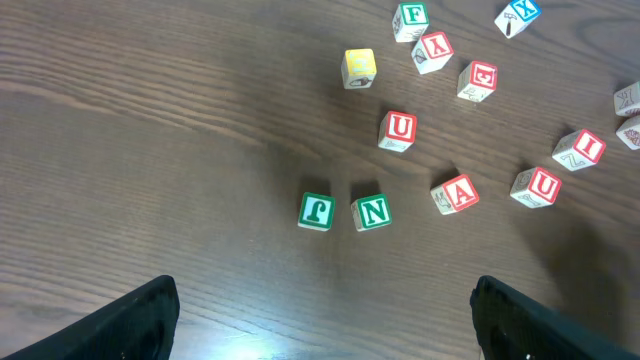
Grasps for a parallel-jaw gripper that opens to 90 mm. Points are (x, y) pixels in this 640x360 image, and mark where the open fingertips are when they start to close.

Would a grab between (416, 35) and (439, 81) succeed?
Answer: No

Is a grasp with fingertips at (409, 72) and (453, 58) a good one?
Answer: Yes

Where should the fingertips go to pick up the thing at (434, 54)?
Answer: [[400, 56], [455, 59]]

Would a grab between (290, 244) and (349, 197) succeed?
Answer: No

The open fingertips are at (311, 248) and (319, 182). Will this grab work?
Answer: Yes

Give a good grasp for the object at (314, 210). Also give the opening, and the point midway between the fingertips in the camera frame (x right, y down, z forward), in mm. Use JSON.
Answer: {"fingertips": [[289, 208], [340, 219]], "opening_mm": 52, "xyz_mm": [-7, 33, 325]}

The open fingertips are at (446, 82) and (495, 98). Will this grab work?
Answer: Yes

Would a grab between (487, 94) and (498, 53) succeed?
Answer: No

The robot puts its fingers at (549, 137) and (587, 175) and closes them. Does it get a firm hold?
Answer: Yes

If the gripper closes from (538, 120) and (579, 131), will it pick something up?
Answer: No

